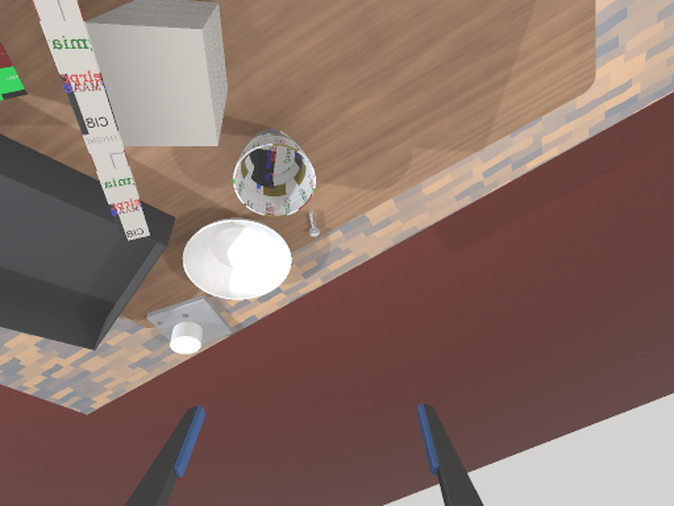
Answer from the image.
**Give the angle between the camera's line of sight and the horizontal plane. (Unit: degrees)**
49

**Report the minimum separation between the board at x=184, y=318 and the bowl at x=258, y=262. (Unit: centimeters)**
4

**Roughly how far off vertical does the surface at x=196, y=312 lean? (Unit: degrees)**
90

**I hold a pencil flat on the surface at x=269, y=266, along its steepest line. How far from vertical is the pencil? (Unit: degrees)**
53

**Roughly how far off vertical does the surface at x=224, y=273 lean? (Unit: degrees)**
56

